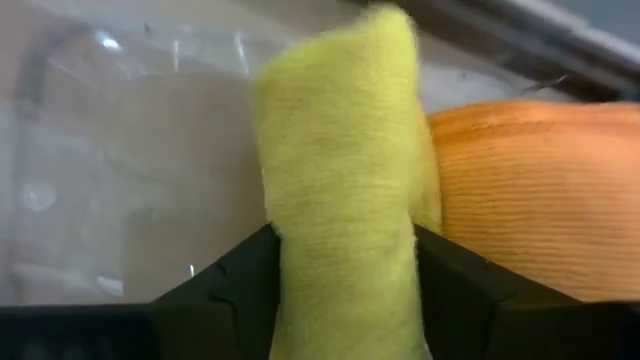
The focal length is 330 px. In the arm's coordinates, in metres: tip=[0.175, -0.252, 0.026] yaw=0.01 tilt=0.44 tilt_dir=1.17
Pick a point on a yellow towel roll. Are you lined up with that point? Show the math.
Yellow towel roll: pixel (340, 171)
Going straight down, the gripper lands at: (350, 233)
Offset right in the image ≈ -0.009 m
Offset up in the image ≈ 0.019 m
Image right, in the arm's axes = (cos(yaw), sin(yaw)) = (cos(0.01), sin(0.01)) = (1.000, 0.010)
Image up, in the arm's axes = (-sin(yaw), cos(yaw)) = (-0.010, 1.000)
Move = offset right × image right + offset up × image up = -0.009 × (1.000, 0.010) + 0.019 × (-0.010, 1.000) = (-0.009, 0.019) m
New position = tip + move = (0.175, -0.252) + (-0.009, 0.019) = (0.166, -0.233) m
Distance to move = √((-0.009)² + 0.019²) = 0.021 m
Lined up (within 0.02 m)? 0.021 ≥ 0.02, so no
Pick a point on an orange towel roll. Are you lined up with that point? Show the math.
Orange towel roll: pixel (541, 190)
Going straight down, the gripper lands at: (350, 233)
Offset right in the image ≈ 0.052 m
Offset up in the image ≈ 0.013 m
Image right, in the arm's axes = (cos(yaw), sin(yaw)) = (cos(0.01), sin(0.01)) = (1.000, 0.010)
Image up, in the arm's axes = (-sin(yaw), cos(yaw)) = (-0.010, 1.000)
Move = offset right × image right + offset up × image up = 0.052 × (1.000, 0.010) + 0.013 × (-0.010, 1.000) = (0.052, 0.014) m
New position = tip + move = (0.175, -0.252) + (0.052, 0.014) = (0.227, -0.238) m
Distance to move = √(0.052² + 0.014²) = 0.054 m
Lined up (within 0.02 m)? 0.054 ≥ 0.02, so no
